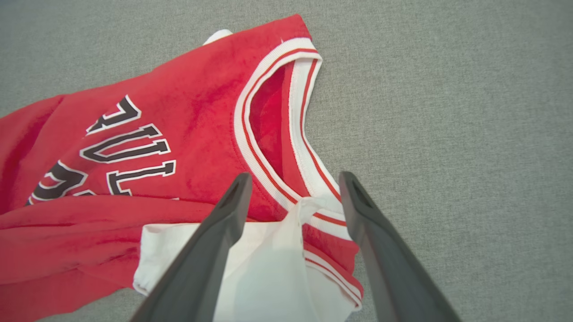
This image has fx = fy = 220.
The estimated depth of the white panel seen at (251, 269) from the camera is 123 mm.
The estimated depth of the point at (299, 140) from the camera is 175 mm.
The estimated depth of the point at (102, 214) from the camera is 160 mm.
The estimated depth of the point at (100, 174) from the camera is 184 mm.
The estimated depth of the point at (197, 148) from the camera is 181 mm.
